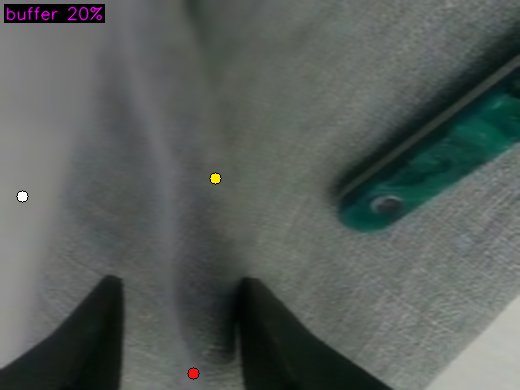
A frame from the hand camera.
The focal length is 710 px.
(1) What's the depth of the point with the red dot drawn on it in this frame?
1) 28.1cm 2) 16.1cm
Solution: 2)
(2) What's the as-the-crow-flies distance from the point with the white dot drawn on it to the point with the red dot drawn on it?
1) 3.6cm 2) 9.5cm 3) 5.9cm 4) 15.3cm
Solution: 3)
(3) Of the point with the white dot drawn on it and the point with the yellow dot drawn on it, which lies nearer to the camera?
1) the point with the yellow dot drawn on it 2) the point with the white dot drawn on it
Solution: 1)
